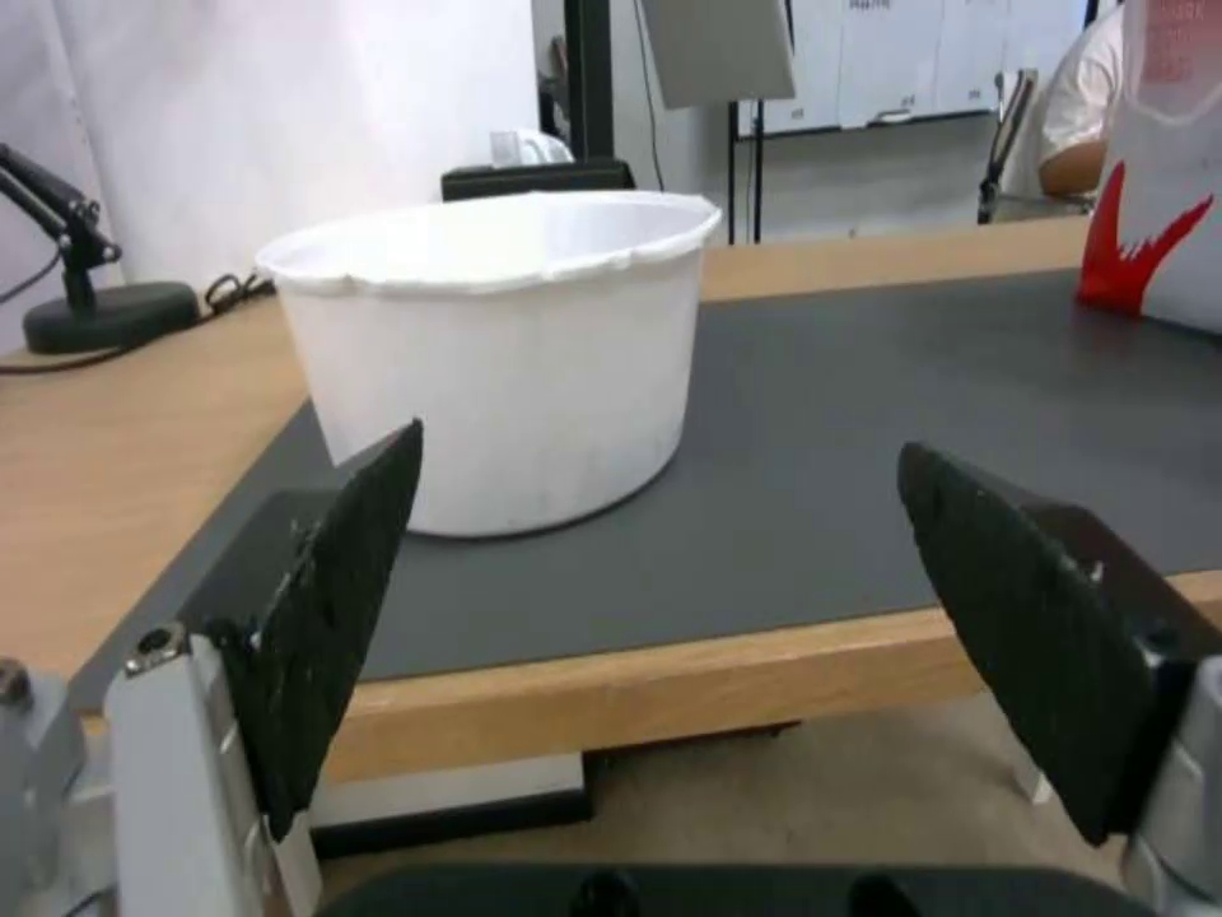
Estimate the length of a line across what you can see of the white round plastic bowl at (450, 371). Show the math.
Real size ≈ 18.4 cm
Opposite edges: (309, 388), (692, 343)
Size in pixels = sqrt((692 - 309)^2 + (388 - 343)^2) = 386 px
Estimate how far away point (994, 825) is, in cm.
107.9
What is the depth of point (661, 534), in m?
0.292
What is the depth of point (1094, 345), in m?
0.453
